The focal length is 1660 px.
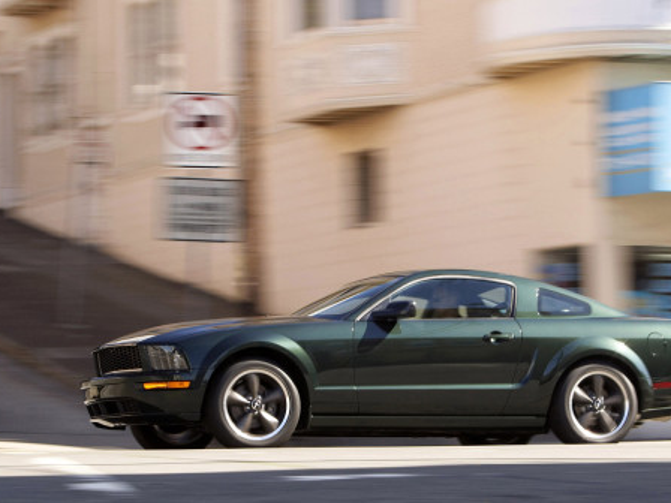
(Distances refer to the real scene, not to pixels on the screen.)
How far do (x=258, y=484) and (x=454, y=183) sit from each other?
11.6 metres

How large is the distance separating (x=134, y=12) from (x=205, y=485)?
19.2 metres

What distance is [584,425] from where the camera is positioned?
1281 centimetres

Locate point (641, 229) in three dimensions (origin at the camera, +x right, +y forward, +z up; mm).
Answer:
(3273, 17739, 232)

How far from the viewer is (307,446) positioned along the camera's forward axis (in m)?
13.8

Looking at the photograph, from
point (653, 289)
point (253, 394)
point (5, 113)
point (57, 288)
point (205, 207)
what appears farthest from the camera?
point (5, 113)

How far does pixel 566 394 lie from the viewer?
12.7m

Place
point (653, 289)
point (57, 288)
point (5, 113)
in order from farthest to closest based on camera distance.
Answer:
point (5, 113)
point (57, 288)
point (653, 289)

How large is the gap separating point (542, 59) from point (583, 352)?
583 cm

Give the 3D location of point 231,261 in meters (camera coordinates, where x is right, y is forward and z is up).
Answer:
(-1.51, 24.18, -0.14)

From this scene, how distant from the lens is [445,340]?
40.9ft

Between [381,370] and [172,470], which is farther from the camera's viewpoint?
[381,370]

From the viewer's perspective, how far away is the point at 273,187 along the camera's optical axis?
23900mm

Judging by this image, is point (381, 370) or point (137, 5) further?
point (137, 5)

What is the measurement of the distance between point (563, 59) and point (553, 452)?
7.28 metres

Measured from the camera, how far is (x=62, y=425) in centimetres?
1514

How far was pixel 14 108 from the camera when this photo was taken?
32905mm

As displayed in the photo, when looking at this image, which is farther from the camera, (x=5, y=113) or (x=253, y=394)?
(x=5, y=113)

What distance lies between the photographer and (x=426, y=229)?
2040 cm

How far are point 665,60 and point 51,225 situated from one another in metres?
15.0

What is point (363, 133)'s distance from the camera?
71.2ft

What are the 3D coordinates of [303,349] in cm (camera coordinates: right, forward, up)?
(-23, 1204, -71)

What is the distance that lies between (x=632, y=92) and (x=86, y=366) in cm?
655
